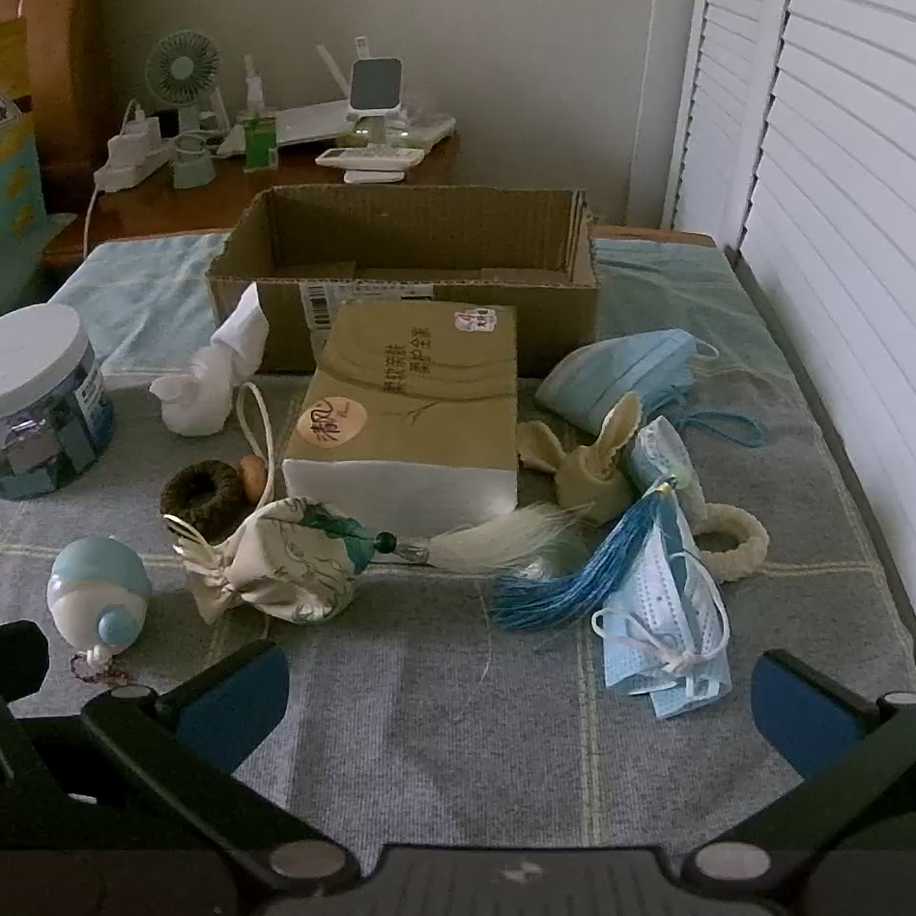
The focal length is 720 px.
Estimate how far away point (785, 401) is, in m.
0.412
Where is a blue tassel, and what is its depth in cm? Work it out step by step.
Pixel: (523, 605)
Opposite edges: (498, 624), (649, 533)
Span in the image = sqrt((649 - 498)^2 + (624 - 533)^2) = 176 px
Physical span: about 7.5 cm
Distance = focal length * physical span / span in the image = 720 * 7.5 / 176 = 30.7 cm
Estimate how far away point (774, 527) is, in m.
0.343
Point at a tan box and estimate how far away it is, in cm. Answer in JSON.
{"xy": [318, 247], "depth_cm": 49.2}
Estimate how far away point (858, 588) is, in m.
0.318
